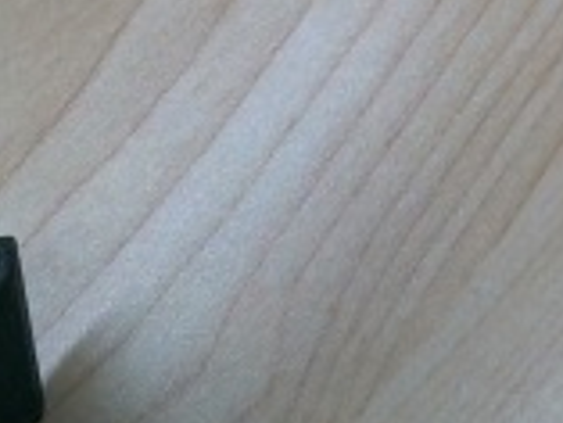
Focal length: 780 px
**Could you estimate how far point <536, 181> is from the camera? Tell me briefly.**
Point <536, 181> is at a depth of 0.106 meters.

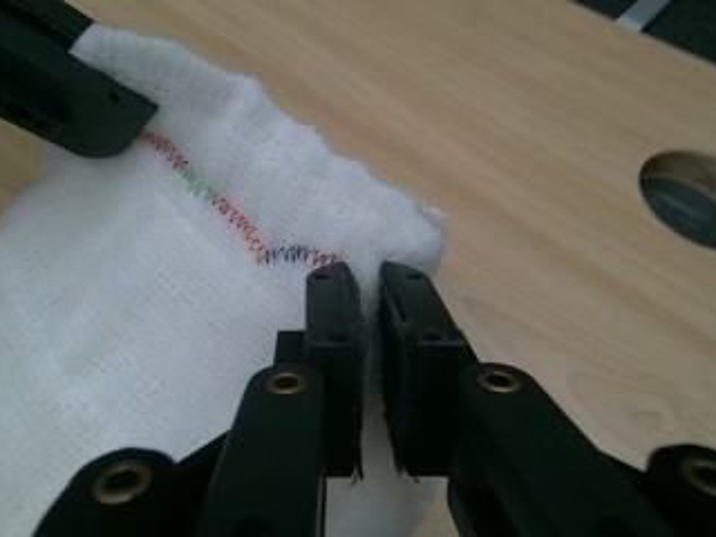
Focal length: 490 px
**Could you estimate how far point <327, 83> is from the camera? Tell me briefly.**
Point <327, 83> is at a depth of 0.211 meters.

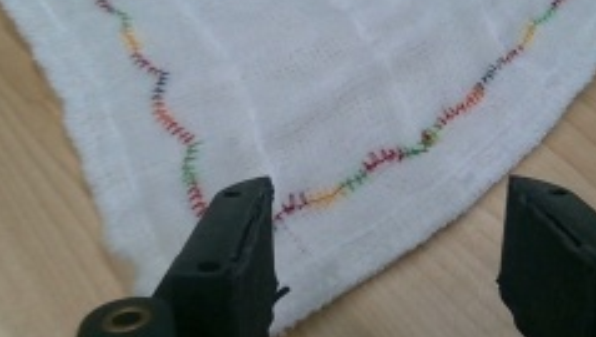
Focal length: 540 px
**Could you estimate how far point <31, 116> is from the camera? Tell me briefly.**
Point <31, 116> is at a depth of 0.176 meters.

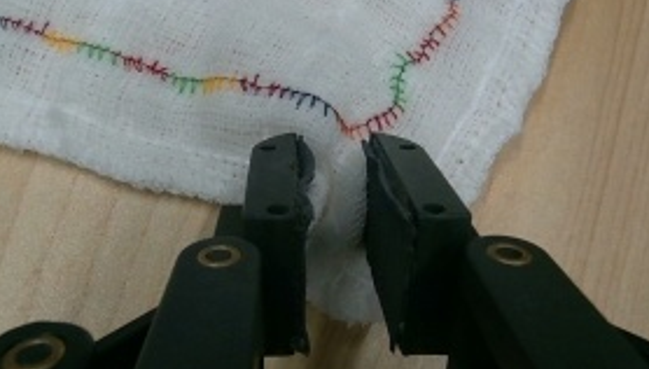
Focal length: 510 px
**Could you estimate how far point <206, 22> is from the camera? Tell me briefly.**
Point <206, 22> is at a depth of 0.122 meters.

